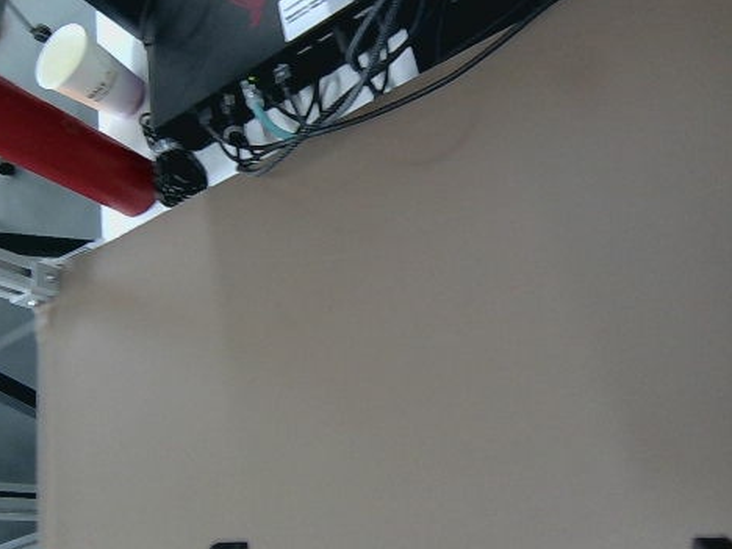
I'd like the distance from the camera to the red bottle seen at (x=36, y=129). Roughly is fine. Answer: approximately 707 mm
what depth is the point at (x=249, y=377) at
Roughly is fine. Answer: approximately 536 mm
depth of the paper cup seen at (x=85, y=66)
Roughly is fine. Answer: approximately 796 mm
i need the depth for the point at (x=107, y=108)
Roughly is fine. Answer: approximately 826 mm
Tell me the distance from the camera to the point at (x=66, y=169). Roughly is fine. Answer: approximately 735 mm
